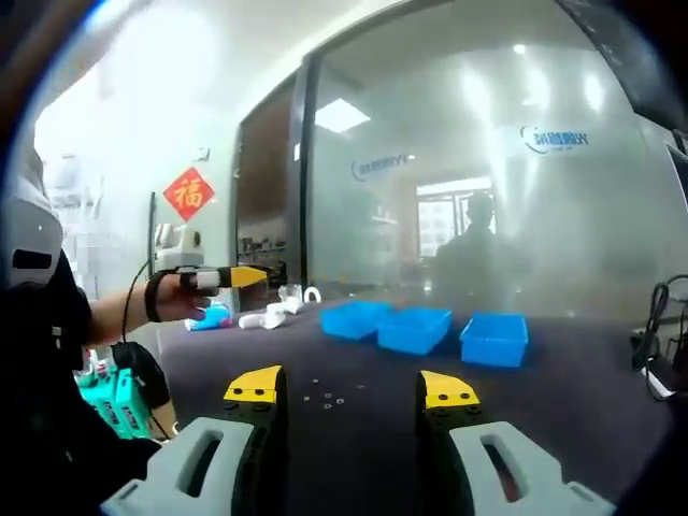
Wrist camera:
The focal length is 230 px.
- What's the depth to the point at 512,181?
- 514mm
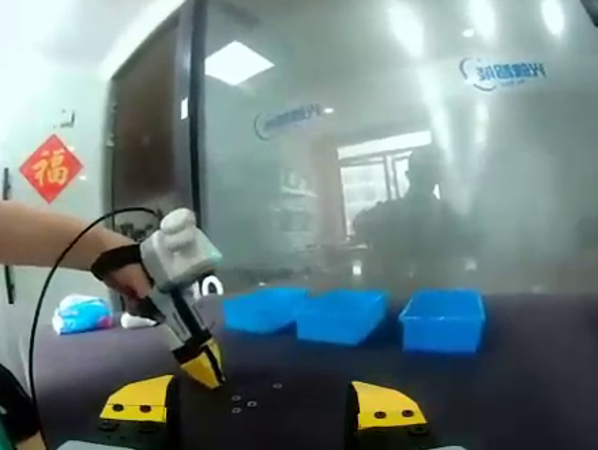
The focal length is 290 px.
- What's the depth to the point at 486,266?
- 560mm
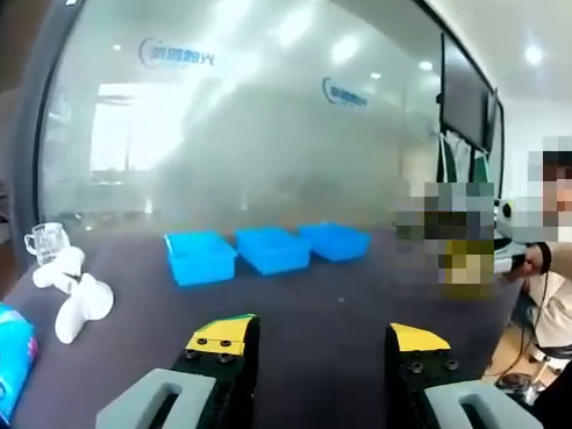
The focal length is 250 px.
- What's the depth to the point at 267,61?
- 698mm
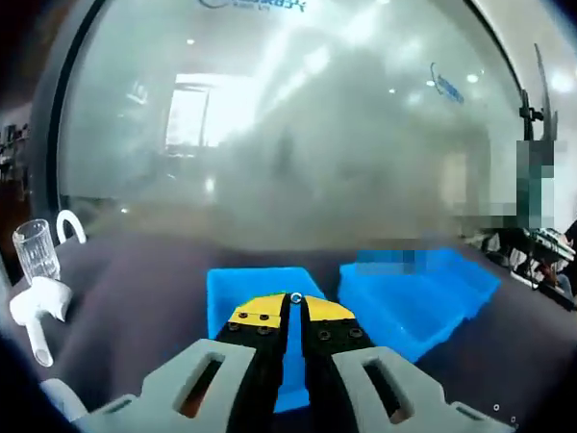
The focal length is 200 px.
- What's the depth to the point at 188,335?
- 175mm
